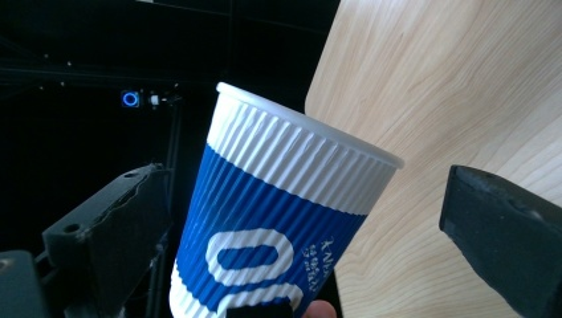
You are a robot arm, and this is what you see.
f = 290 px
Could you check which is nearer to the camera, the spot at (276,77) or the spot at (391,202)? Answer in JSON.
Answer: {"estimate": "spot at (391,202)"}
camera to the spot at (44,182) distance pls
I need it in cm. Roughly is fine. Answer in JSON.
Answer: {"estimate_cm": 128}
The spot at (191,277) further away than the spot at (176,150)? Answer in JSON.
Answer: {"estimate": false}
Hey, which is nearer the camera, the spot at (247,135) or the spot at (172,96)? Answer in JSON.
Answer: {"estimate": "spot at (247,135)"}
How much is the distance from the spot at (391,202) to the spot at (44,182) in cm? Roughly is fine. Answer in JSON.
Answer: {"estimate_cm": 153}
